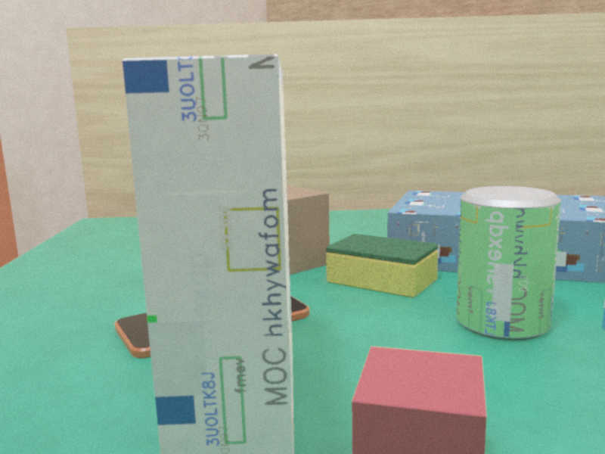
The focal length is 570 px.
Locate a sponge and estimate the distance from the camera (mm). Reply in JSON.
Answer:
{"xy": [382, 264], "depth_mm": 545}

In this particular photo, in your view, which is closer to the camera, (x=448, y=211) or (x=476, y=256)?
(x=476, y=256)

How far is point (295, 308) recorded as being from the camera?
0.498m

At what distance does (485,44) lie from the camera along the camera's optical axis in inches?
36.86

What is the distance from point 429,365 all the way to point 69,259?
540 mm

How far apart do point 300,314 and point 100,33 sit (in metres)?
0.666

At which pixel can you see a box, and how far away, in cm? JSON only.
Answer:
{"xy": [214, 249], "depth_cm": 23.7}

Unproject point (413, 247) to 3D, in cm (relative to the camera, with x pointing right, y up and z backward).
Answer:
(11.0, -2.1, -56.4)

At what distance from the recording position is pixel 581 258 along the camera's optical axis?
1.843ft

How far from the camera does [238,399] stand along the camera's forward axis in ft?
0.831

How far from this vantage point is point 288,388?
25.3cm

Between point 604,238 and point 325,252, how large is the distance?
0.281 metres

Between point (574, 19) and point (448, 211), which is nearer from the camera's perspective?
point (448, 211)

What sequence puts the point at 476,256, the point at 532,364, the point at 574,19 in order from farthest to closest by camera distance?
the point at 574,19, the point at 476,256, the point at 532,364

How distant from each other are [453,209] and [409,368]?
36.9cm

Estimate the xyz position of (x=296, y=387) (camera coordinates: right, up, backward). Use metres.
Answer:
(-0.004, -0.107, -0.381)

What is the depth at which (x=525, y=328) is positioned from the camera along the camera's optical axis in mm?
434

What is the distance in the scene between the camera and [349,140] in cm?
96.9

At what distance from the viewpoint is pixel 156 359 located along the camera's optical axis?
9.76 inches

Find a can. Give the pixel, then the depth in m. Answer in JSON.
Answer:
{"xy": [507, 261], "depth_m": 0.424}
